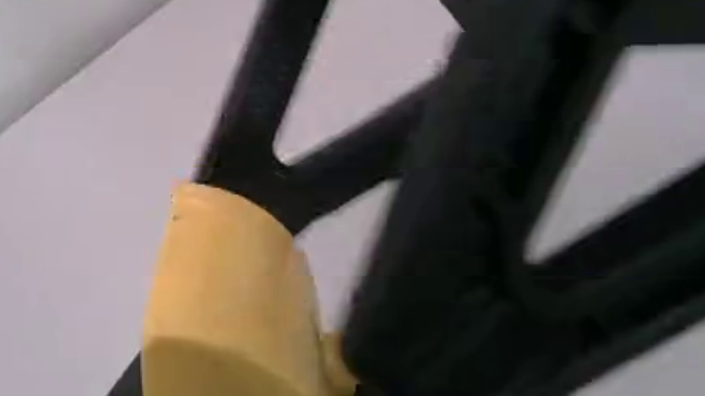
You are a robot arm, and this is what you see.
distance camera to the pale yellow block at pixel <237, 369>:
6.3 cm.
